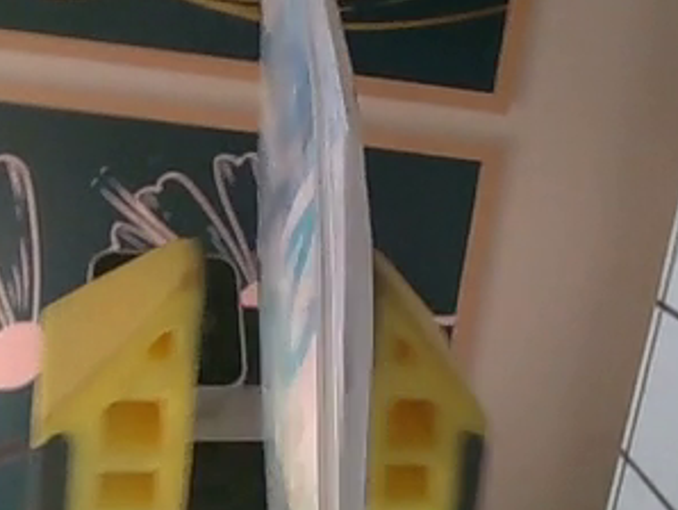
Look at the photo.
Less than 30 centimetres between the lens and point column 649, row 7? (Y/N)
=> N.
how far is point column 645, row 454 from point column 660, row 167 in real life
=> ~18.0 centimetres.
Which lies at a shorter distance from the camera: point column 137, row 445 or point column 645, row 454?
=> Point column 137, row 445.
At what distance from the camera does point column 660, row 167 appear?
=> ~57.8 centimetres.
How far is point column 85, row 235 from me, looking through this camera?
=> ~58.5 centimetres.
